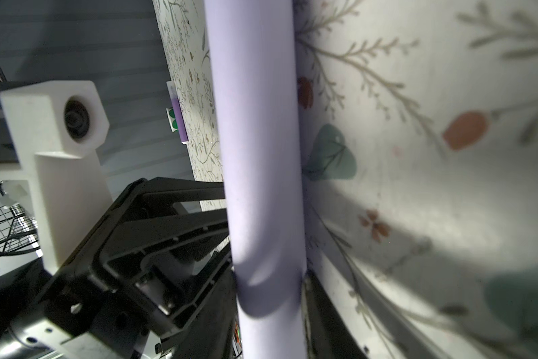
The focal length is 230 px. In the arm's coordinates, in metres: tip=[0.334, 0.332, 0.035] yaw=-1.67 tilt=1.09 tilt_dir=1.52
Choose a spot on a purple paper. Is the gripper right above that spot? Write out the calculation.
Purple paper: at (263, 136)
Spot straight below the gripper: (272, 282)
Error right in the picture ≈ -0.010 m
Error up in the picture ≈ 0.058 m
Picture right, in the arm's axes = (cos(yaw), sin(yaw)) = (cos(-1.67), sin(-1.67)) = (-0.099, -0.995)
Picture up, in the arm's axes = (-sin(yaw), cos(yaw)) = (0.995, -0.099)
Move = error right × picture right + error up × picture up = -0.010 × (-0.099, -0.995) + 0.058 × (0.995, -0.099) = (0.059, 0.004) m
Target = tip + move = (0.334, 0.332) + (0.059, 0.004) = (0.393, 0.336) m
Distance to move = √(0.059² + 0.004²) = 0.059 m
Lined up (within 0.02 m)? 0.059 ≥ 0.02, so no
